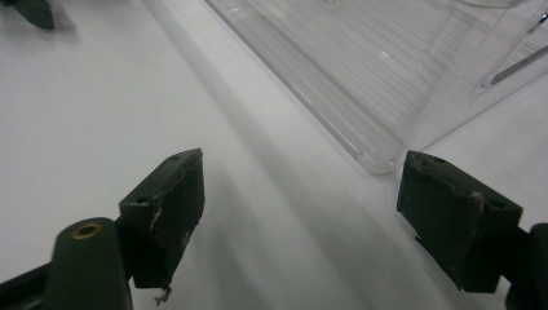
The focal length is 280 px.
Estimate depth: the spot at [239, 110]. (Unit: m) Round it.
0.14m
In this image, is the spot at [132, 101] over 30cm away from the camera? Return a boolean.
False
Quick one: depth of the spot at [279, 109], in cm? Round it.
14cm
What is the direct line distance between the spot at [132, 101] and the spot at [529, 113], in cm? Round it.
21cm
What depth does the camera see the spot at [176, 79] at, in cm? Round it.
16cm
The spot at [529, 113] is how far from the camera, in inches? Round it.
6in
